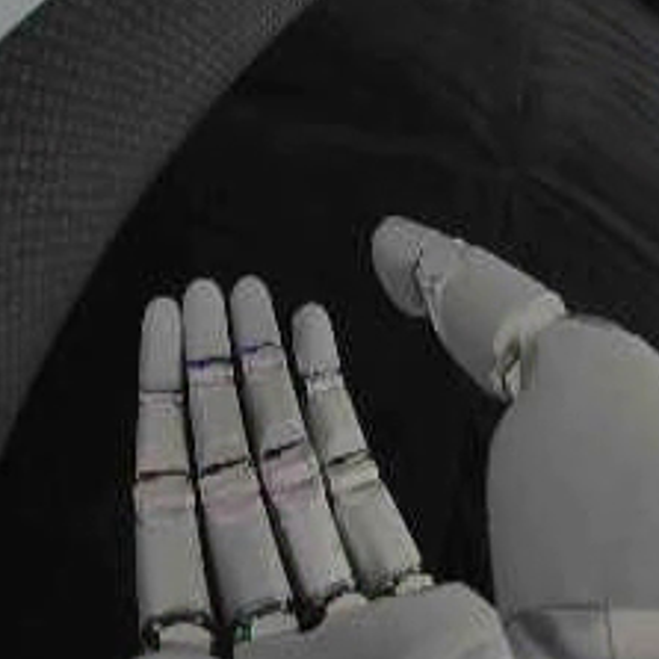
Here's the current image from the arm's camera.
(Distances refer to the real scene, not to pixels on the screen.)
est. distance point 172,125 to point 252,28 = 4 inches.
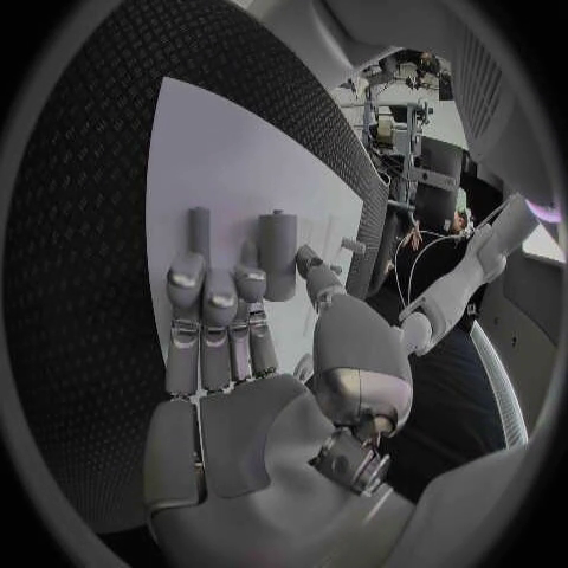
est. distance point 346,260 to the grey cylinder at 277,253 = 10 inches.
